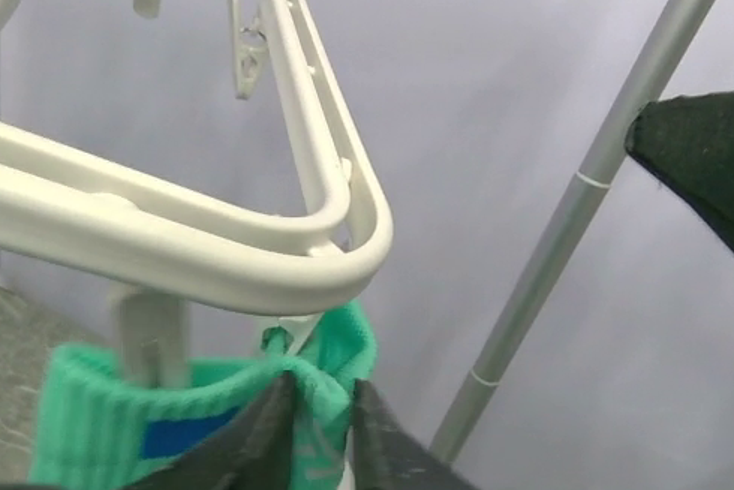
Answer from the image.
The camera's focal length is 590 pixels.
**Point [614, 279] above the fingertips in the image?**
Yes.

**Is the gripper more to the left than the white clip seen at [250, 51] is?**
No

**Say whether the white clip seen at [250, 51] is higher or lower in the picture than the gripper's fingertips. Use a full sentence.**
The white clip seen at [250, 51] is higher in the picture.

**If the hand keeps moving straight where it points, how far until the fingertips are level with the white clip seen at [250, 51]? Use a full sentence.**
The remaining forward travel before the fingers are even with the white clip seen at [250, 51] is 236 mm.

